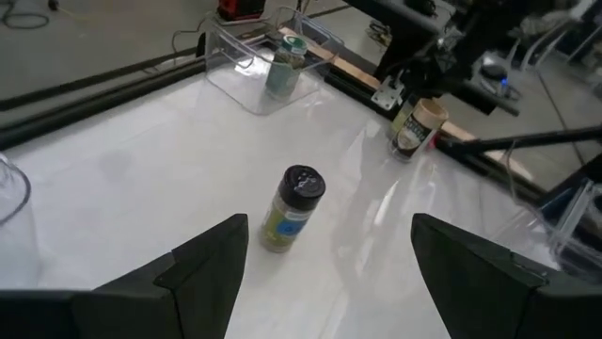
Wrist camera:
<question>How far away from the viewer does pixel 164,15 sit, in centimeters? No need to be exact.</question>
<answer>261cm</answer>
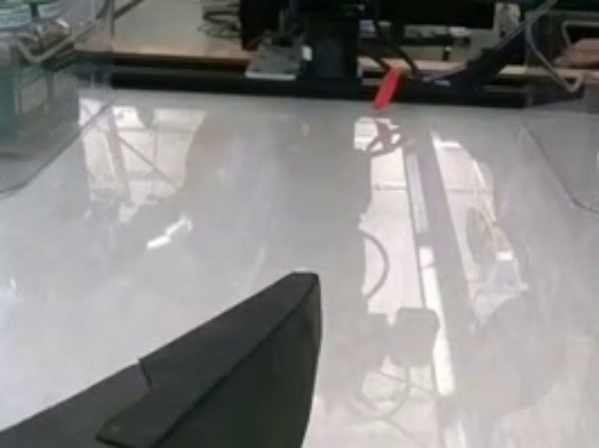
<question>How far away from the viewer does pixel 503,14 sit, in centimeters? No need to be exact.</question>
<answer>109cm</answer>
